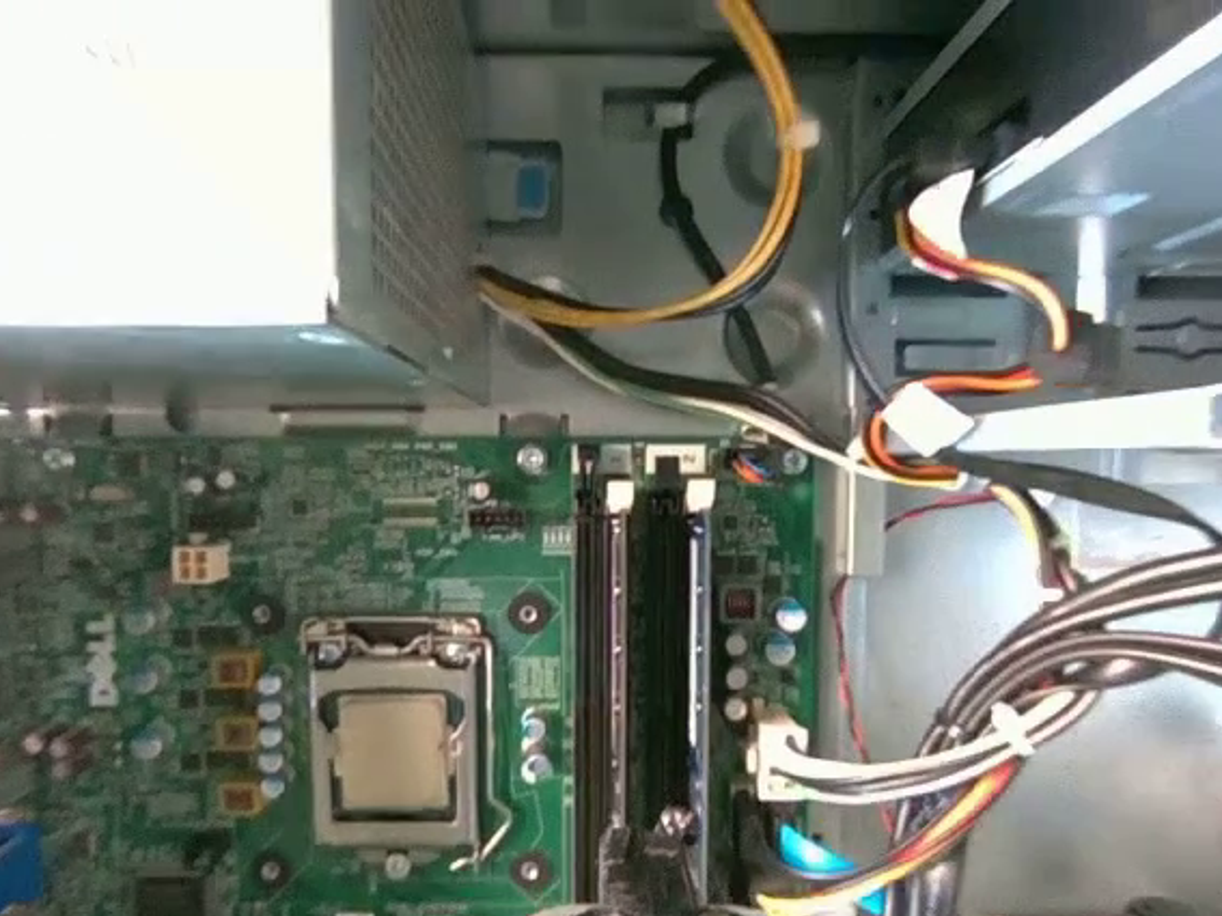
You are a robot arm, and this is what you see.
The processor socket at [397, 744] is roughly 4.7cm across.
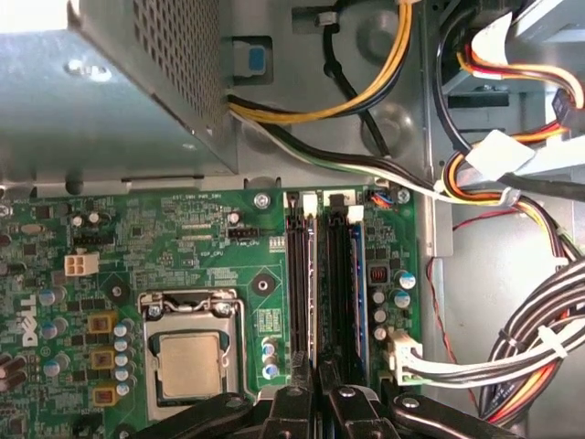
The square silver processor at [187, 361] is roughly 3.2cm across.
